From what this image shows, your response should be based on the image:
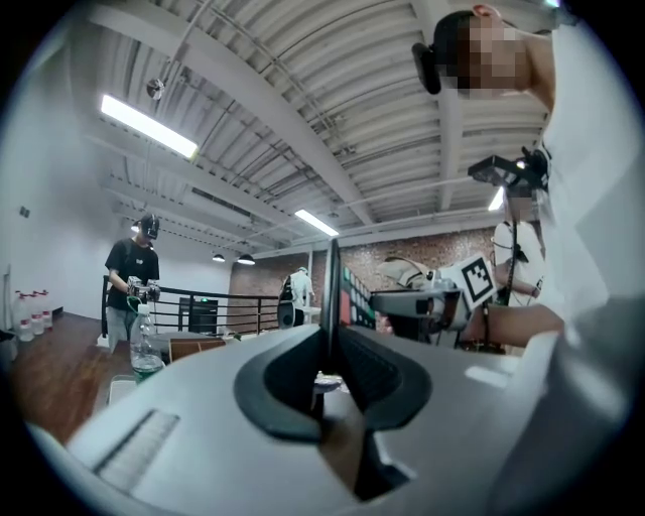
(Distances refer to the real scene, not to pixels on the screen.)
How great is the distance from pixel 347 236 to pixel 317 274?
1.367m

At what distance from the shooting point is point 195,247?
4704 mm

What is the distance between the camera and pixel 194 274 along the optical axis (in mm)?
4579

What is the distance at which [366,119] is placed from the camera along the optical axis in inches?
54.57

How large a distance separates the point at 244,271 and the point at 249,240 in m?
2.200

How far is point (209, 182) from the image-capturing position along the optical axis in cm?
216.6

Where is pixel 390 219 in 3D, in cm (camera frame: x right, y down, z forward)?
(169.0, -83.5, 361.1)

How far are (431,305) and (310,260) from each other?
4349 millimetres

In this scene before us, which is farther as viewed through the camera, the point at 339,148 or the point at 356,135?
the point at 339,148

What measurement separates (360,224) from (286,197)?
199.6 centimetres

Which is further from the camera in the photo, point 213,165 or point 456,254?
point 456,254

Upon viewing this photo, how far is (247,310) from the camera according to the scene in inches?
203.37

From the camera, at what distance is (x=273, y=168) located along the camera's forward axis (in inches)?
87.13

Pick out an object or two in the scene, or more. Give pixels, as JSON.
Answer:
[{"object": "calculator", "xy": [332, 286]}]

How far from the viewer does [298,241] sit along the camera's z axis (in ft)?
14.989

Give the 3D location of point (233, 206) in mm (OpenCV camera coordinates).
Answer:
(-1917, -983, 2894)

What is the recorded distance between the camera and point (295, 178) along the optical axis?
96.86 inches

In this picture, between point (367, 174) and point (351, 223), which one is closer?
point (367, 174)
